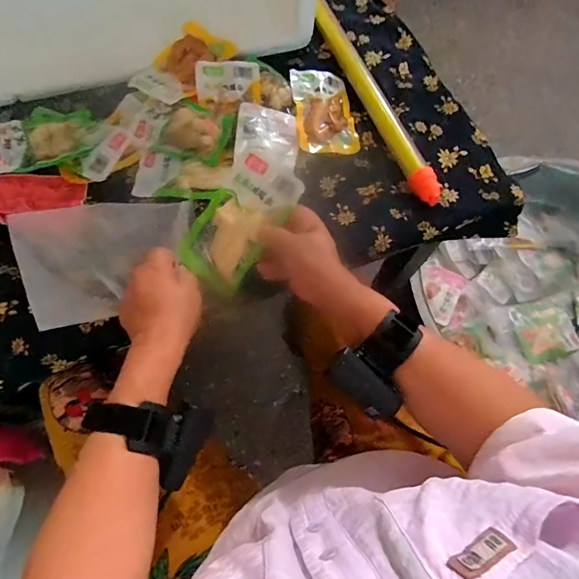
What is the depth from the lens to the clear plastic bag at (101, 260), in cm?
40.6
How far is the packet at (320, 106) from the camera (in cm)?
52.8
